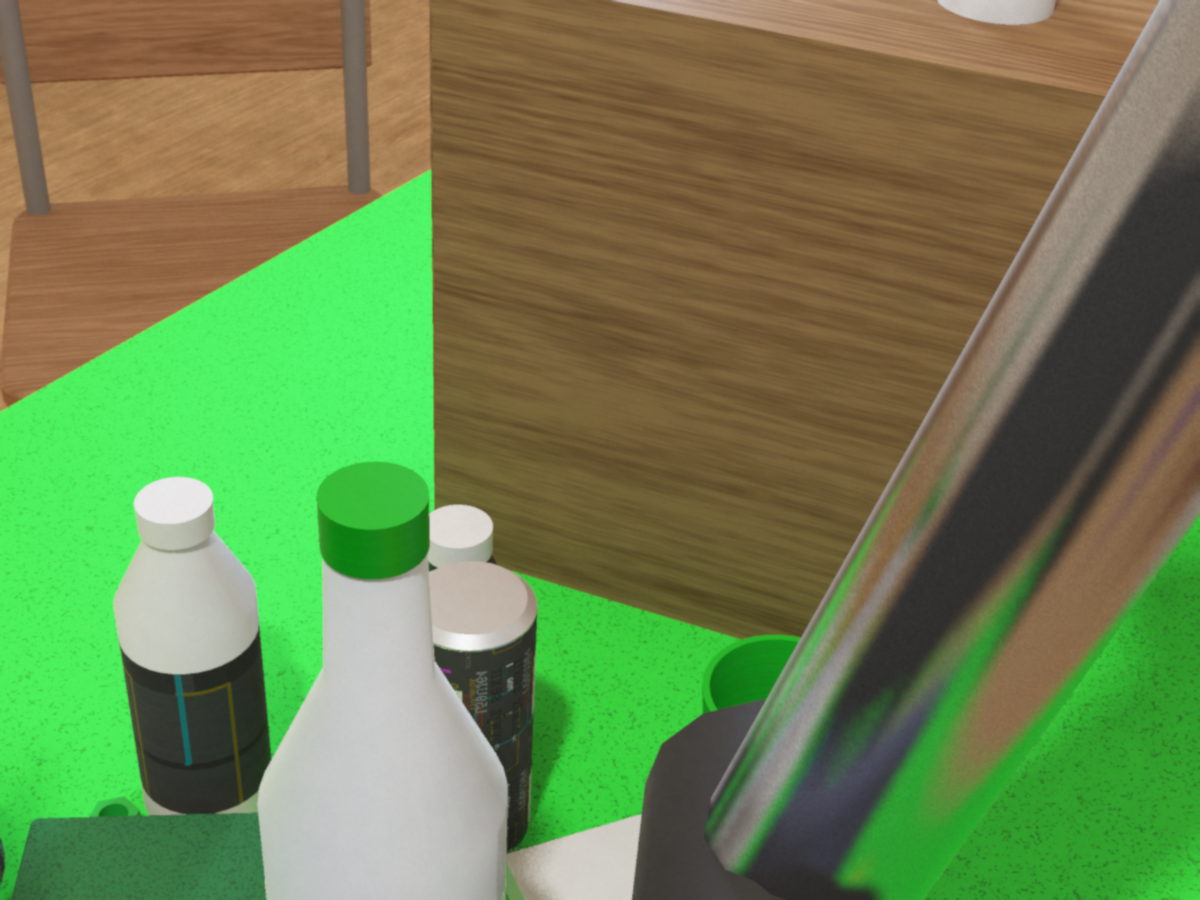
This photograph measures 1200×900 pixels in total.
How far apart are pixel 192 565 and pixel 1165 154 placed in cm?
43.9

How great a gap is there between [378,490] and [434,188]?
356mm

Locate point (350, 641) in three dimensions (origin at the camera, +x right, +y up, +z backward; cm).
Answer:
(-6.8, -5.2, -46.0)

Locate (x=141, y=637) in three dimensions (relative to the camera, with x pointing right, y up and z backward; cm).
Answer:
(-18.3, -7.5, -67.0)

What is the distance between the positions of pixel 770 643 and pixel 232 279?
1.299 metres

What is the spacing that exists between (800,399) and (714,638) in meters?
0.154

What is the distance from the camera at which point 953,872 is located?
0.740 metres

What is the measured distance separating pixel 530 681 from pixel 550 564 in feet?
0.651

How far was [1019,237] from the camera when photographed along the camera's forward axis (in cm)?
68.4

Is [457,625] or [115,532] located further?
[115,532]

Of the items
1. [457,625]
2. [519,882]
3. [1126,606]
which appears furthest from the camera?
[519,882]

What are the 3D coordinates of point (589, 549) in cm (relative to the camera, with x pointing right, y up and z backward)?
(-0.5, -5.1, -86.4)

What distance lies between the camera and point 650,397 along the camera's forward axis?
79.7 centimetres

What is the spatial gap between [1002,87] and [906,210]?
6.7cm

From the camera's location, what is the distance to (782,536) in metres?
0.812

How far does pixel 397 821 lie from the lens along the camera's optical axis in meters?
0.480

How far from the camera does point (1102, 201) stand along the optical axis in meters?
0.354

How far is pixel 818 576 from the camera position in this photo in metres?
0.817

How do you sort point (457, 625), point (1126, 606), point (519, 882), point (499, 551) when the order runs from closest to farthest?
point (1126, 606)
point (457, 625)
point (519, 882)
point (499, 551)

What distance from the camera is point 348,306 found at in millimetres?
1103

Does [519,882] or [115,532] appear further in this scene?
[115,532]

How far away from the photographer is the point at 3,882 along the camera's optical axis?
71.0 cm

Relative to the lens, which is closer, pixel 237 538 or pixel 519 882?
pixel 519 882
